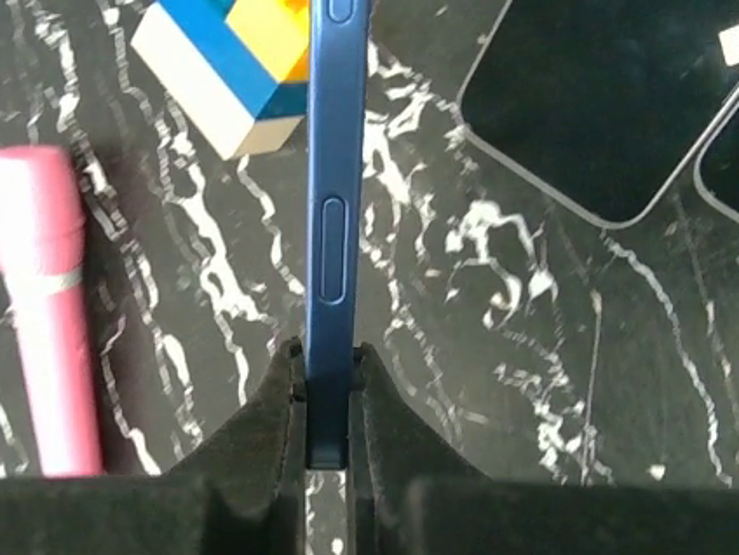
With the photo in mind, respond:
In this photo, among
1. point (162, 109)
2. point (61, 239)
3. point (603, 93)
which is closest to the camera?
point (603, 93)

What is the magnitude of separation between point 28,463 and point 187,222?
25.2cm

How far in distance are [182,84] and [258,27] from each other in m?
0.042

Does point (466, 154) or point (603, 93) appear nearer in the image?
point (603, 93)

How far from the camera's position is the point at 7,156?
0.317 metres

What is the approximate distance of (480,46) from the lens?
226mm

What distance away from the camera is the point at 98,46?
12.50 inches

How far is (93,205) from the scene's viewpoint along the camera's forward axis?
35.0 centimetres

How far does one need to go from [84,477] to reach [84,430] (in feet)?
1.256

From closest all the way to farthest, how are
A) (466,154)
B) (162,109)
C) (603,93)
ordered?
(603,93) → (466,154) → (162,109)

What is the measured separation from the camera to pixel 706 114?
19.5 centimetres

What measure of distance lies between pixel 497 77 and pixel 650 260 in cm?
7.6

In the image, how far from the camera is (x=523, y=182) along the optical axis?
0.758 feet

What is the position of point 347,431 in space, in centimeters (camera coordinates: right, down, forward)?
(-0.3, 2.2, 9.7)

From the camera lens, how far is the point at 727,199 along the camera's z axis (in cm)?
19.8

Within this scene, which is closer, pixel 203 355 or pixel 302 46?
pixel 302 46

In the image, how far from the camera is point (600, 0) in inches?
7.94

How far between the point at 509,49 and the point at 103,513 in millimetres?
213

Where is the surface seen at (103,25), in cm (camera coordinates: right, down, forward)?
(-12.5, -11.8, 31.3)

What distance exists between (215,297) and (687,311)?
20.1 cm

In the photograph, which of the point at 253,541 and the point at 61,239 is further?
the point at 61,239

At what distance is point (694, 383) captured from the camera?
8.66 inches

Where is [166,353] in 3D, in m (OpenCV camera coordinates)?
(-0.105, 0.039, 0.349)
